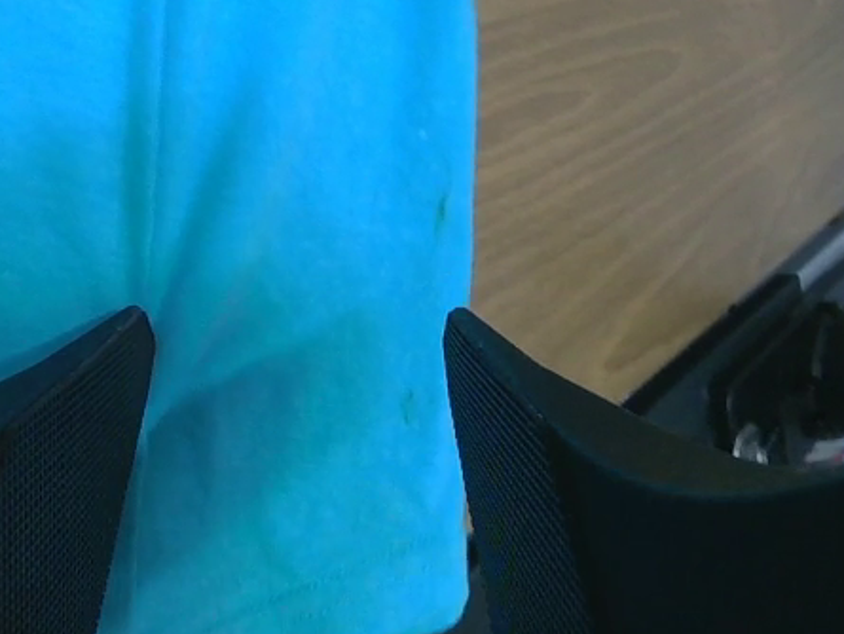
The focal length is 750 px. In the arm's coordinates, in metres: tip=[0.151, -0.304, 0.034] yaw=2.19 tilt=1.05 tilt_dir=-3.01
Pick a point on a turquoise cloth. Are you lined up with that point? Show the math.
Turquoise cloth: at (84, 44)
Where the gripper would land if lowered vertically: (237, 319)
Gap right in the picture ~ -0.034 m
Gap up in the picture ~ 0.056 m
Picture right, in the arm's axes = (cos(yaw), sin(yaw)) = (cos(2.19), sin(2.19)) = (-0.580, 0.814)
Picture up, in the arm's axes = (-sin(yaw), cos(yaw)) = (-0.814, -0.580)
Move = gap right * picture right + gap up * picture up = -0.034 * (-0.580, 0.814) + 0.056 * (-0.814, -0.580) = (-0.026, -0.060) m
Target = tip + move = (0.151, -0.304) + (-0.026, -0.060) = (0.125, -0.364) m
Length of the move = sqrt((-0.026)**2 + (-0.060)**2) = 0.065 m
Lined up (within 0.02 m)? 0.065 >= 0.02, so no
